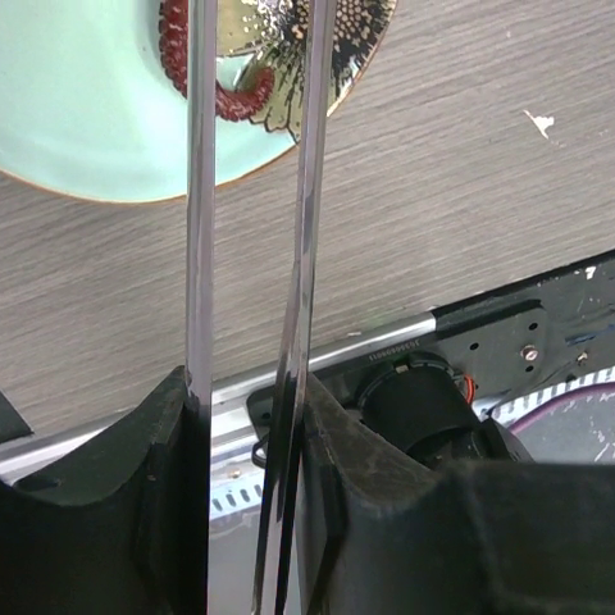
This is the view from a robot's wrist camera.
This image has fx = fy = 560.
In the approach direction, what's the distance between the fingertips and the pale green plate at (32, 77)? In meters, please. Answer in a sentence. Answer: The forward offset of the pale green plate at (32, 77) from the gripper's fingertips along the gripper's axis is 0.121 meters.
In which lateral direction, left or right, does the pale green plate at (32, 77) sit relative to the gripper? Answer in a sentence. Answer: For alignment with the pale green plate at (32, 77), the direction of travel is left.
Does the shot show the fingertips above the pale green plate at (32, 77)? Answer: No.
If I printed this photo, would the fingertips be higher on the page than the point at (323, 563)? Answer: Yes.
